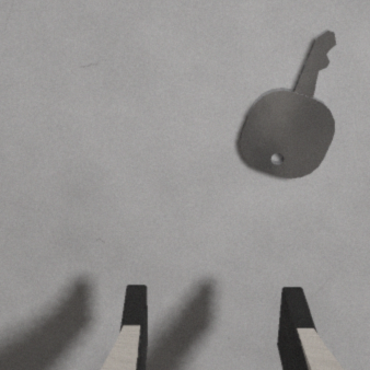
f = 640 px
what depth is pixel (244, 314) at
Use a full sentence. Seen from the camera, pixel (244, 314) lies at a depth of 0.233 m.
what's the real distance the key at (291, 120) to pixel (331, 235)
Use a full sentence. Taking depth into account, the key at (291, 120) and pixel (331, 235) are 0.045 m apart.
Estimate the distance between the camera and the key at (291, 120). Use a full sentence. The key at (291, 120) has a depth from the camera of 0.199 m.
